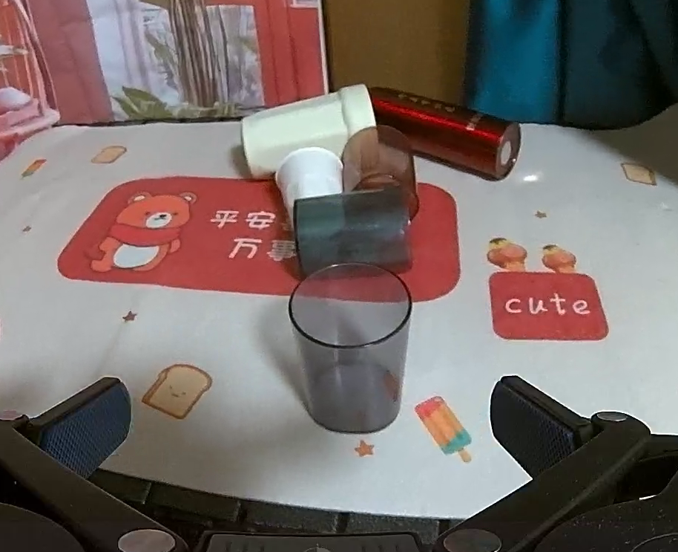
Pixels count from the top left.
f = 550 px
[request] Which object lies further away from the lens, point (655, 533) or point (179, 502)?
[reply] point (179, 502)
[request] Measure the straight-line distance from point (655, 533) to point (207, 319). I need it in cm. Just the number.
[reply] 39.5
[request] Point (60, 376) — depth? I need it in cm. Just the number.
[reply] 38.0
[request] Of the two, point (222, 548) and point (87, 261), which one is farther back?
[reply] point (87, 261)
[request] Camera-to-point (207, 319) range? I need it in cm. Just the number.
[reply] 42.4
[request] From this vantage point, how far off is point (455, 265)? I need it in cm. Just the number.
[reply] 45.6
